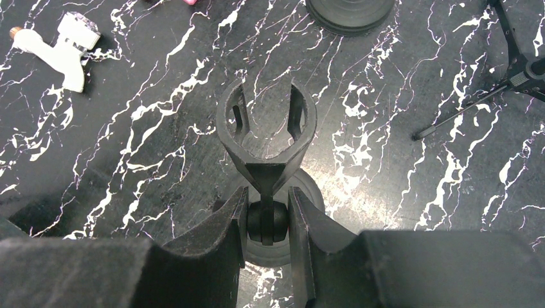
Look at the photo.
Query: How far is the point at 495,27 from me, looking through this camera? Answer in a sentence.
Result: The distance from the camera to the point at 495,27 comes out to 13.3 inches.
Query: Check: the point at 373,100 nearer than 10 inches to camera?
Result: no
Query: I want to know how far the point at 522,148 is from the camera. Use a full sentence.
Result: The distance from the camera to the point at 522,148 is 12.3 inches.
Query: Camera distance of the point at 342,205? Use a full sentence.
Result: From where the picture was taken, the point at 342,205 is about 12.2 inches away.
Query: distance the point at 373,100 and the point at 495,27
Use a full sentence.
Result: The direct distance between the point at 373,100 and the point at 495,27 works out to 7.1 inches.
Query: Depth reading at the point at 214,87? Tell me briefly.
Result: The point at 214,87 sits 13.3 inches from the camera.
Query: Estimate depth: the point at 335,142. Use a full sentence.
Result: In camera coordinates, the point at 335,142 has a depth of 12.7 inches.
